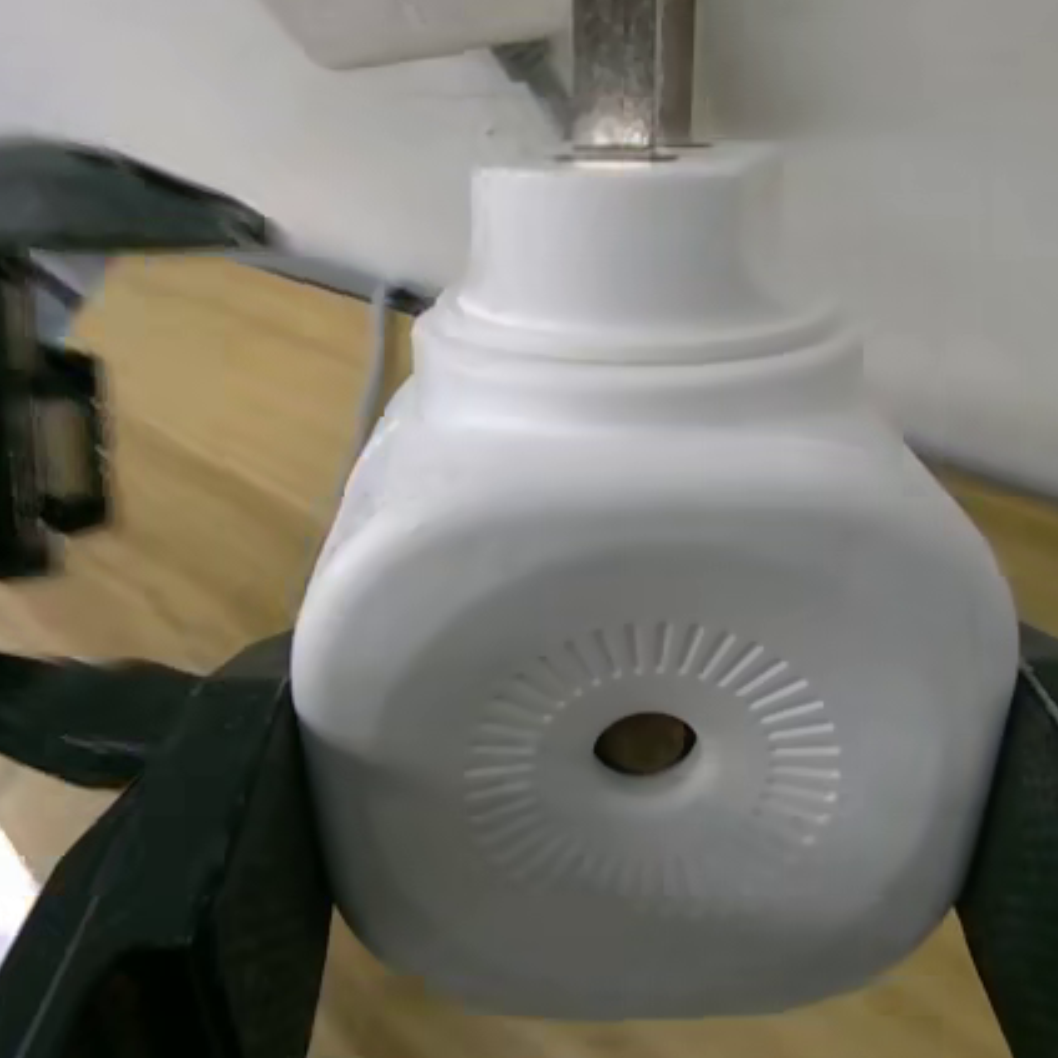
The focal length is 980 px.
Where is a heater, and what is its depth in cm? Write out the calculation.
Pixel: (645, 714)
Edges: (391, 404), (1017, 640)
Apparent size = √((1017 − 391)² + (640 − 404)²) = 669 px
Actual size ≈ 5.3 cm
Depth = focal length × actual size ÷ apparent size = 980 × 5.3 ÷ 669 = 7.8 cm
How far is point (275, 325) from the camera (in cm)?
49.9
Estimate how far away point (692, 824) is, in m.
0.079
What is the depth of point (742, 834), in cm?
7.9
